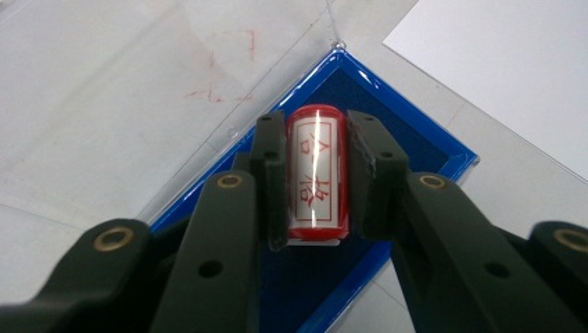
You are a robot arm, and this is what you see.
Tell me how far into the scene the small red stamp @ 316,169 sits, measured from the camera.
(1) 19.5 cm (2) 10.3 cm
2
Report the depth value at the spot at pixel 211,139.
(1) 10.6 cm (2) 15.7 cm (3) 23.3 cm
2
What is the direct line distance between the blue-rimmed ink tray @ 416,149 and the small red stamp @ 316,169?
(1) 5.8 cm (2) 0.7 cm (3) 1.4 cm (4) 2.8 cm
1
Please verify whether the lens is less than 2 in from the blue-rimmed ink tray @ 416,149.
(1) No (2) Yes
1
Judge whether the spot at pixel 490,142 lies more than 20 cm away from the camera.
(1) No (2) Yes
1
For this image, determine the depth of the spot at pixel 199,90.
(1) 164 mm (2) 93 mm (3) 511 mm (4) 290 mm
1
